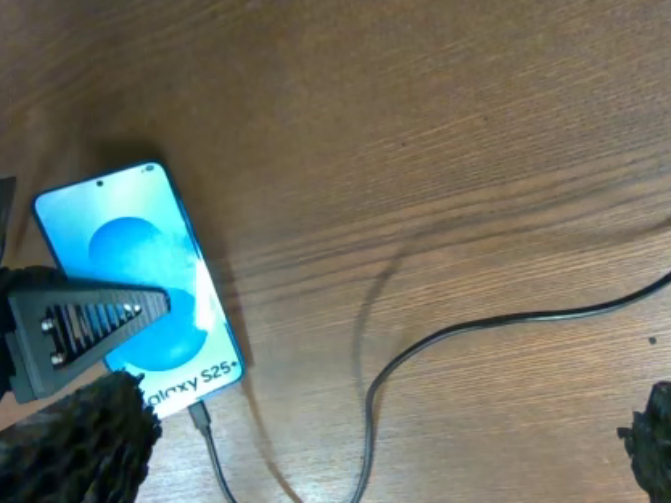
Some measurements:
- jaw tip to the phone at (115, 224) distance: 11.1 inches
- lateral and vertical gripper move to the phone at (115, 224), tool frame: 6.8 inches left and 2.6 inches down
